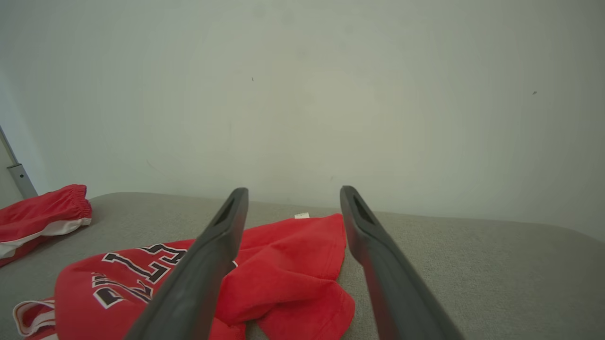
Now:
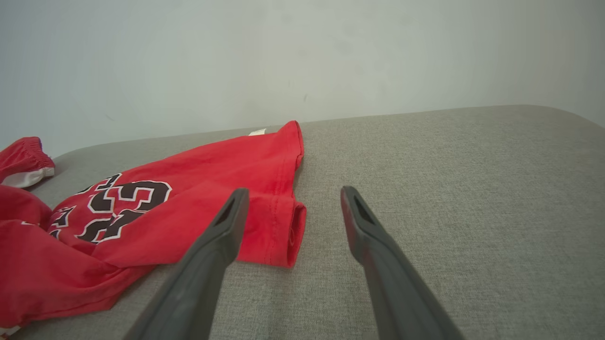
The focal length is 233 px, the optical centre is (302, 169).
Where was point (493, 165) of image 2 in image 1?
[519, 316]
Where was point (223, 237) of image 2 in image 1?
on the gripper
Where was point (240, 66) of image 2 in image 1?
[276, 142]
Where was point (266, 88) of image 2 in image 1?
[297, 164]
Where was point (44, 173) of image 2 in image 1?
[82, 222]
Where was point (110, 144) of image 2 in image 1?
[146, 198]
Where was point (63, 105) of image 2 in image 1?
[113, 145]
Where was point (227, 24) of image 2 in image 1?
[272, 107]
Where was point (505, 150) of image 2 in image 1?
[532, 297]
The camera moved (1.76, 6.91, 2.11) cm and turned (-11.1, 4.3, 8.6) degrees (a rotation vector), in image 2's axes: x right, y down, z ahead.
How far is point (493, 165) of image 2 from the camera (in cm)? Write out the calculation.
Same point in image 1: (519, 316)
Lens distortion: too large to triangulate
Depth ~ 22.5 cm
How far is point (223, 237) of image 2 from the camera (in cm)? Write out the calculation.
Same point in image 1: it moves with the camera, so can't triangulate
Depth ~ 8.1 cm
